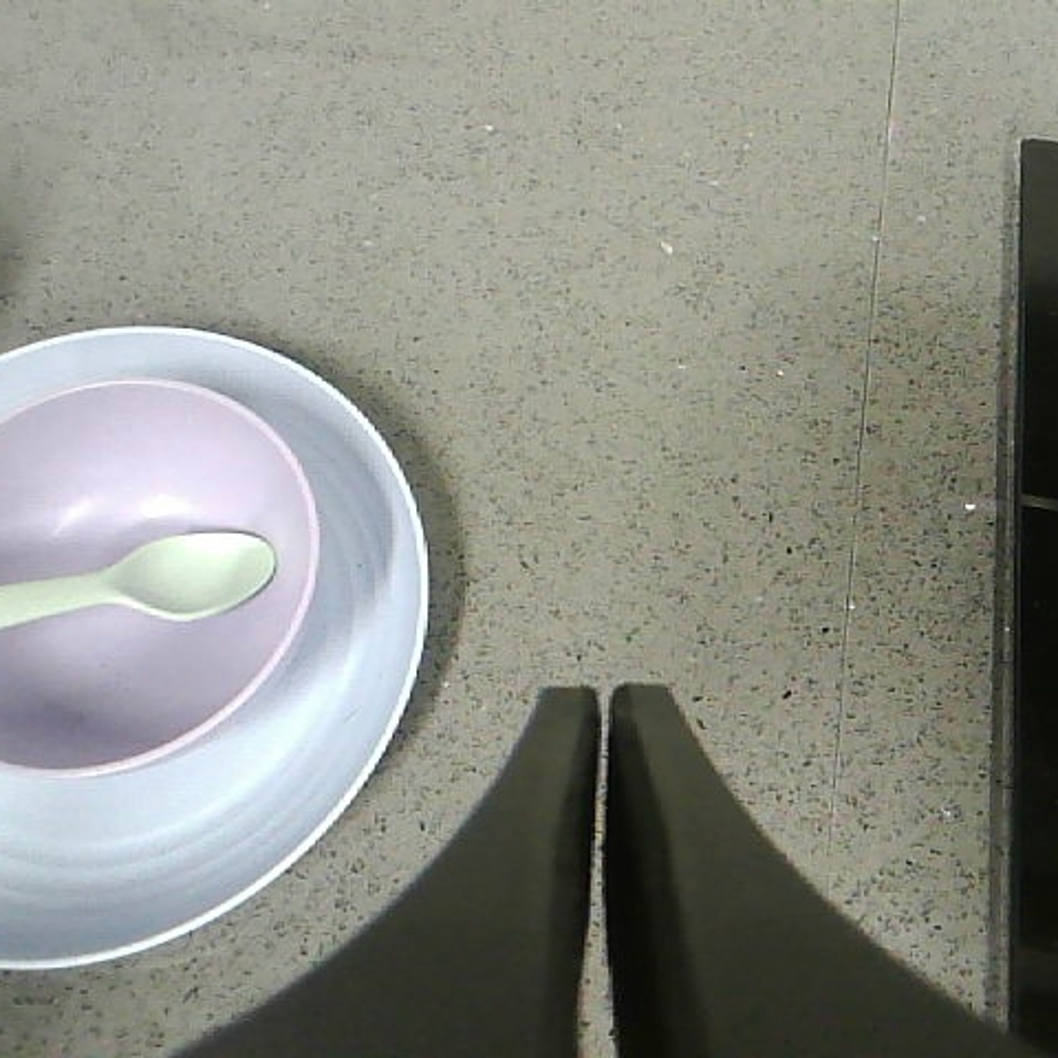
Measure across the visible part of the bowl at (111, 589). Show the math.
True size ≈ 13.1 cm
Edge pixels: (111, 382), (111, 770)
Size in the image = 770 - 382 = 388 px
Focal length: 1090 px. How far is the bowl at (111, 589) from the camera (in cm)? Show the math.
Distance from the camera = focal length · true size / size in the image = 1090 · 13.1 / 388 = 36.8 cm
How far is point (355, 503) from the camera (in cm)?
40.0
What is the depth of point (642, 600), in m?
0.40
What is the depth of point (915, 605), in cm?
40.8
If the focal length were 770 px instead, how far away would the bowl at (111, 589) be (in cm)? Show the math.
Distance from the camera = focal length · true size / size in the image = 770 · 13.1 / 388 = 26.0 cm
